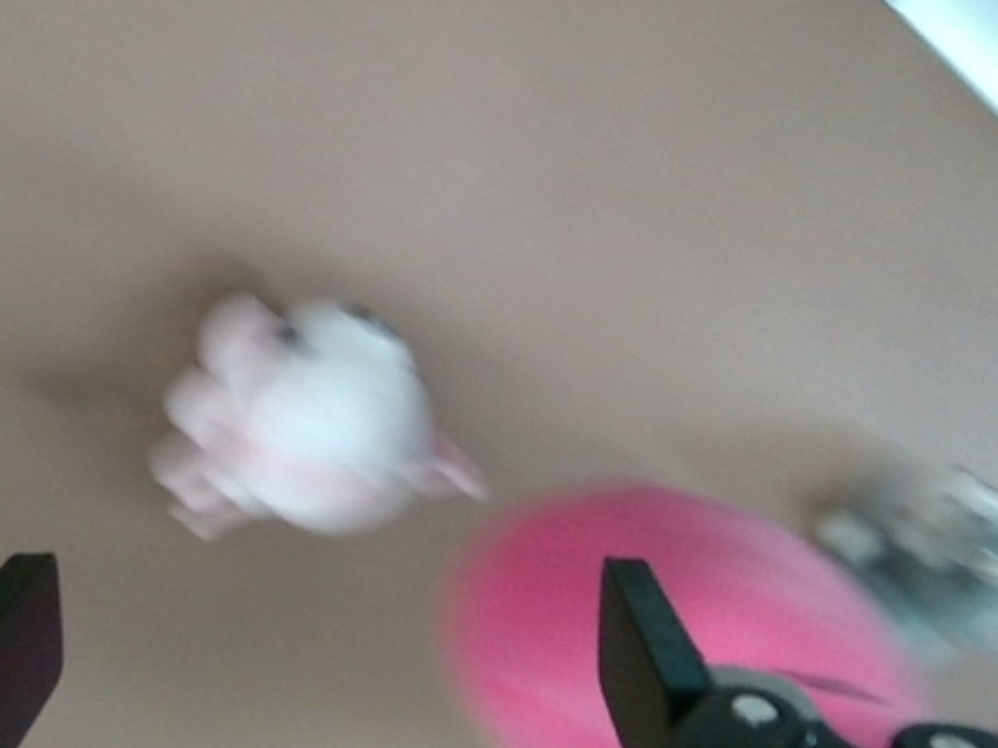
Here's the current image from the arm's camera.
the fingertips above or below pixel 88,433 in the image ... below
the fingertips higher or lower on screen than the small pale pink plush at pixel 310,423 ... lower
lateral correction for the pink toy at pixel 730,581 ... right
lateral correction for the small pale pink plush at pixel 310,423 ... left
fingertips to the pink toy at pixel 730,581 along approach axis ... 3 inches
